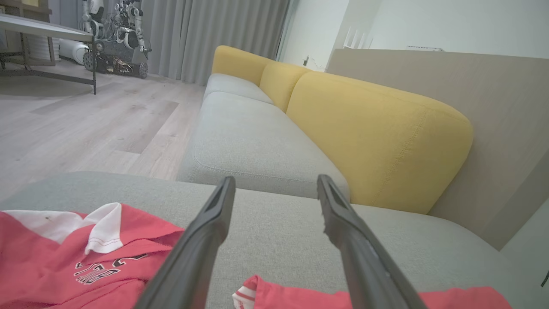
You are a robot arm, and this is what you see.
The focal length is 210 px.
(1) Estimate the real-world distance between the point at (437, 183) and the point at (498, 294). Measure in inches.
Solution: 17.8 inches
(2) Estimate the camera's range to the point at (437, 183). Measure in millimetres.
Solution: 707 millimetres
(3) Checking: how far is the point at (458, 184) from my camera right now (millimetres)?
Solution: 734 millimetres
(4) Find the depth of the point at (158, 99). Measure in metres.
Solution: 2.053 metres
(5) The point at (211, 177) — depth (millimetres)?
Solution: 564 millimetres
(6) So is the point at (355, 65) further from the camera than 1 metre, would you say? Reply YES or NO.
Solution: YES
